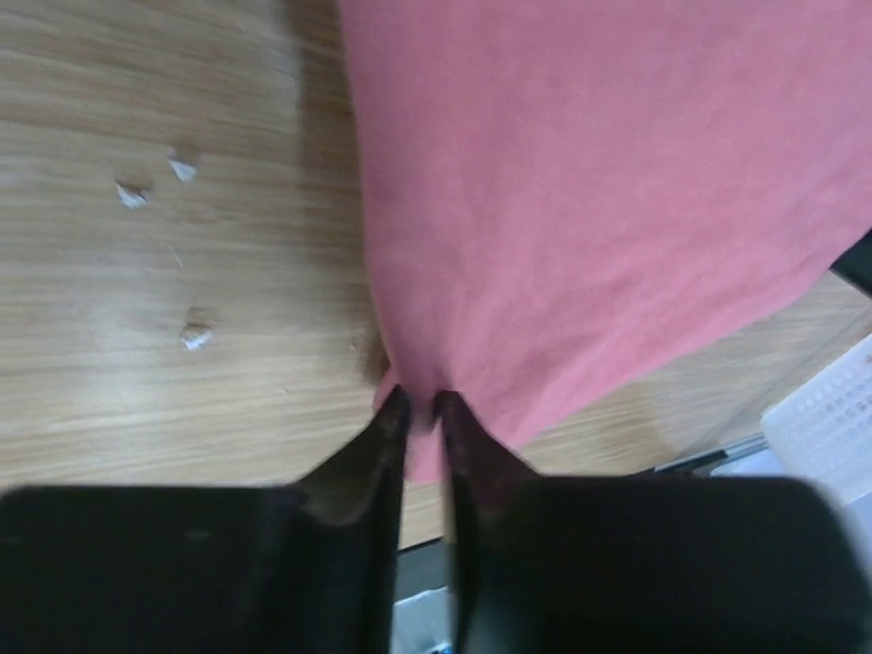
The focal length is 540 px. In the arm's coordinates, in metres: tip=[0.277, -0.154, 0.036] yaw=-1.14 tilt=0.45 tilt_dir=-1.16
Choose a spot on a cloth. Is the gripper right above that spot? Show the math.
Cloth: at (606, 183)
Going straight down, the gripper lands at: (411, 371)
Error right in the picture ≈ 0.062 m
Error up in the picture ≈ 0.041 m
Picture right, in the arm's axes = (cos(yaw), sin(yaw)) = (cos(-1.14), sin(-1.14)) = (0.418, -0.909)
Picture up, in the arm's axes = (-sin(yaw), cos(yaw)) = (0.909, 0.418)
Move = error right × picture right + error up × picture up = 0.062 × (0.418, -0.909) + 0.041 × (0.909, 0.418) = (0.063, -0.039) m
Goal = tip + move = (0.277, -0.154) + (0.063, -0.039) = (0.340, -0.193) m
Length of the move = √(0.063² + (-0.039)²) = 0.074 m
Lined up (within 0.02 m)? 0.074 ≥ 0.02, so no
